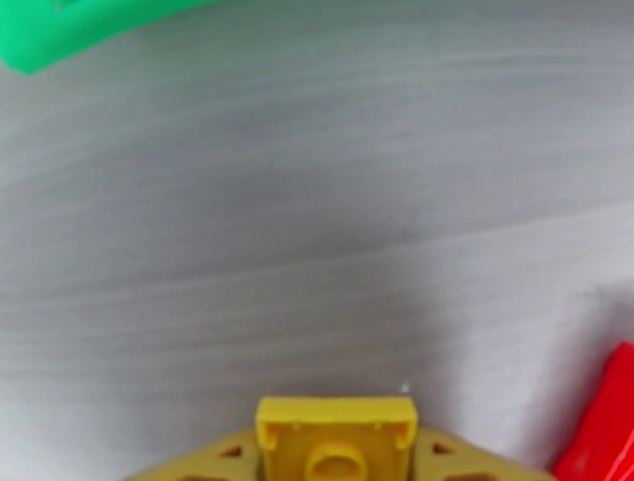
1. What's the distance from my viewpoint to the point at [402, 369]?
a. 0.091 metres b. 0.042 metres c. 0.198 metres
a
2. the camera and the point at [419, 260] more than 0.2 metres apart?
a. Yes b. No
b
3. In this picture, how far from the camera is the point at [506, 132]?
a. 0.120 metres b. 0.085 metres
b
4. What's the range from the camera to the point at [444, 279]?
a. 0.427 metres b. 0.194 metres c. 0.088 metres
c
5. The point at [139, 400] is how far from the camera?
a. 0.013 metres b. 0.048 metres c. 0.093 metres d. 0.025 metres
c
